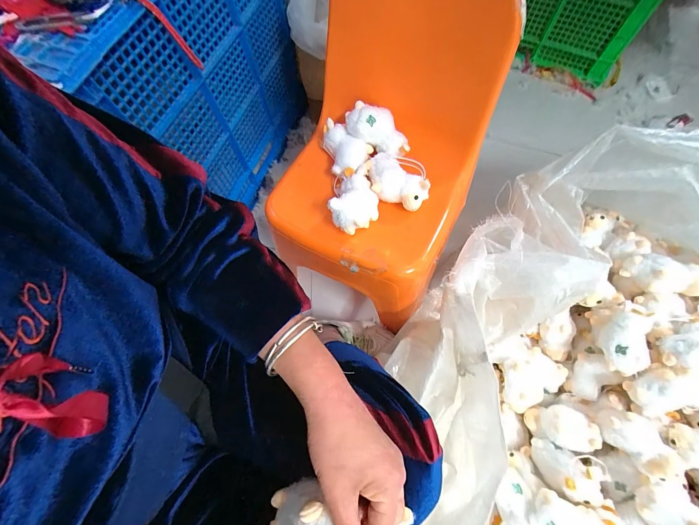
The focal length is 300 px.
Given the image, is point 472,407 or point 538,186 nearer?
point 472,407

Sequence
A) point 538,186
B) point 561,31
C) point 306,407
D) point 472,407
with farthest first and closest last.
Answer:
point 561,31 → point 538,186 → point 472,407 → point 306,407

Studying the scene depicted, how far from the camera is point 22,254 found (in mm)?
174

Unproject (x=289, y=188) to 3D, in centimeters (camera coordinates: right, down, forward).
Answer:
(-11.4, -13.9, 56.8)

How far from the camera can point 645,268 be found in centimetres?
59.2

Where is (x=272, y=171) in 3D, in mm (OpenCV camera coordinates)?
(-236, -278, 920)

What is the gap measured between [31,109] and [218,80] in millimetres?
559

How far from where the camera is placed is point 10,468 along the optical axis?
6.87 inches

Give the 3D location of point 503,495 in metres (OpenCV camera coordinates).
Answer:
(0.267, 0.404, 0.526)

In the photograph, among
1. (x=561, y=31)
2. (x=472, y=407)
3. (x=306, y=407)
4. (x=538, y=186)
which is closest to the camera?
(x=306, y=407)

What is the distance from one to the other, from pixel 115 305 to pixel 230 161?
2.064 feet

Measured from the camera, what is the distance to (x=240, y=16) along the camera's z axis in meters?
0.628

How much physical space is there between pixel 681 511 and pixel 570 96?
1.161 metres

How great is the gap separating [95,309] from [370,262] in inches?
14.09

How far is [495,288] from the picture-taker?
0.531 metres

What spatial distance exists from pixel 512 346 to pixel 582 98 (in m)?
0.965

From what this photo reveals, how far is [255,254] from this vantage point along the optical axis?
0.306m

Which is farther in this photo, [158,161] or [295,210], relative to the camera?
[295,210]

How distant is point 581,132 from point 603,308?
0.785 metres

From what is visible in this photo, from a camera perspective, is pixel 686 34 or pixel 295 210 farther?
pixel 686 34

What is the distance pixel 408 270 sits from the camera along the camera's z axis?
502 millimetres

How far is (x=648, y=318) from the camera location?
21.32 inches

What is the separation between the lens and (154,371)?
0.270 meters
